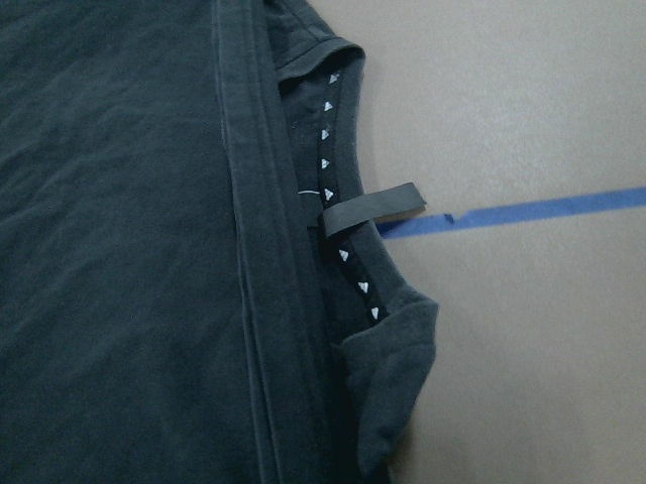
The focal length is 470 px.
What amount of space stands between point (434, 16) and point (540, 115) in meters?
0.099

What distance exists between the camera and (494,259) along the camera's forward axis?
0.714 feet

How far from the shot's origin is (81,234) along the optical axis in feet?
0.857

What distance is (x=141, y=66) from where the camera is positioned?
1.030 feet

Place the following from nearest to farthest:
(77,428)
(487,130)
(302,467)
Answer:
(302,467), (77,428), (487,130)

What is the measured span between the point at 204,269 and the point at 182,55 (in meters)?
0.158

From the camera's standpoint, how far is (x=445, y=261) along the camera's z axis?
0.221 m

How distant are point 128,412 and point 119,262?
7.9cm

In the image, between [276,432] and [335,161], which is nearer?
[276,432]

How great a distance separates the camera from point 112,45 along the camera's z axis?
32.7 cm

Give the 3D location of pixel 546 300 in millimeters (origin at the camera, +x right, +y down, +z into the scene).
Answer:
(98, 27, 205)

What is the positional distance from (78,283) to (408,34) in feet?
0.791

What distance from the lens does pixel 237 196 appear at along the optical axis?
240 mm

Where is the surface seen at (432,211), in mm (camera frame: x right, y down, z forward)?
(54, -15, 233)

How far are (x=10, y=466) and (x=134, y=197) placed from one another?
5.68 inches

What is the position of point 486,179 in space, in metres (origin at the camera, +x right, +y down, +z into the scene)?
(0.082, -0.031, 0.236)

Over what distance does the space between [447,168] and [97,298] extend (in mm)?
194

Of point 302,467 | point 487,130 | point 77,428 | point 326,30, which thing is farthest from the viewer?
point 326,30

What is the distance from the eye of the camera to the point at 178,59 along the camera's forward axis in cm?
31.1

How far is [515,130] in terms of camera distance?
9.68 inches

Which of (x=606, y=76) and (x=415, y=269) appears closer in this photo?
(x=415, y=269)

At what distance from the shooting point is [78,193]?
0.896 ft

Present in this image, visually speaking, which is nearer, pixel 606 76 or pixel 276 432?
pixel 276 432
